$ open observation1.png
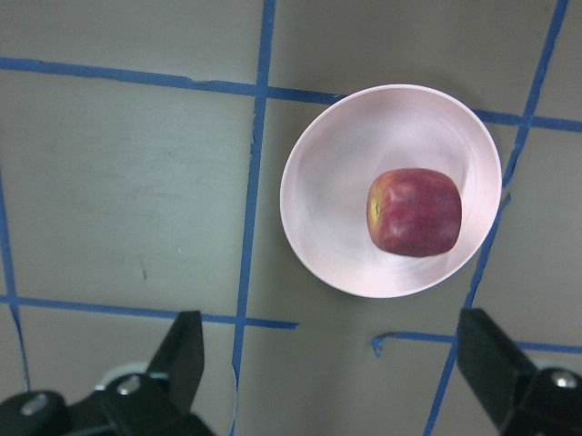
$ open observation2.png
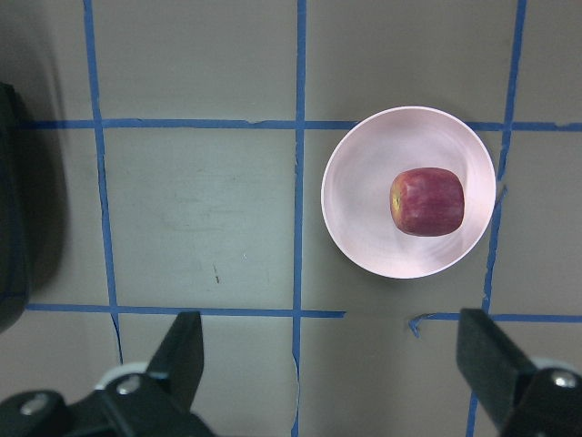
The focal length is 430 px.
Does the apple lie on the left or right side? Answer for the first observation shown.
right

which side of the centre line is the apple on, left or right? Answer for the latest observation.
right

